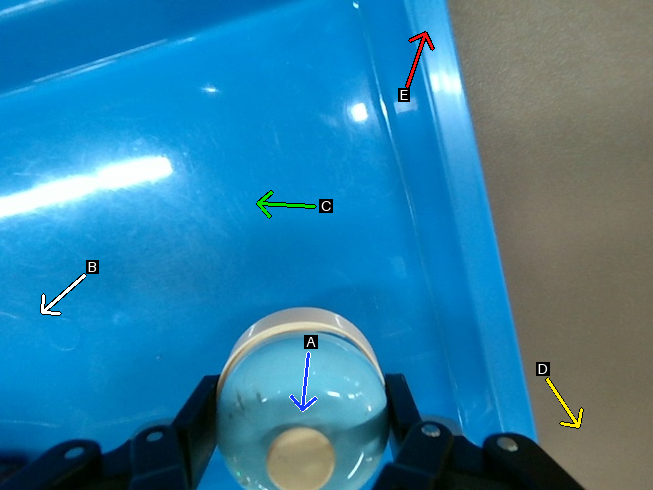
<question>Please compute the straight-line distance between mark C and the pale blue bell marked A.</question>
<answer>9.1 centimeters.</answer>
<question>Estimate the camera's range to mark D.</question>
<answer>19.7 centimeters.</answer>
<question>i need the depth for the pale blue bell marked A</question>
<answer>11.7 centimeters.</answer>
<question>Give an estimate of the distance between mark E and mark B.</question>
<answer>20.6 centimeters.</answer>
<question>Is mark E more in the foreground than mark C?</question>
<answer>Yes.</answer>
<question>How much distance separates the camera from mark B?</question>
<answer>18.6 centimeters.</answer>
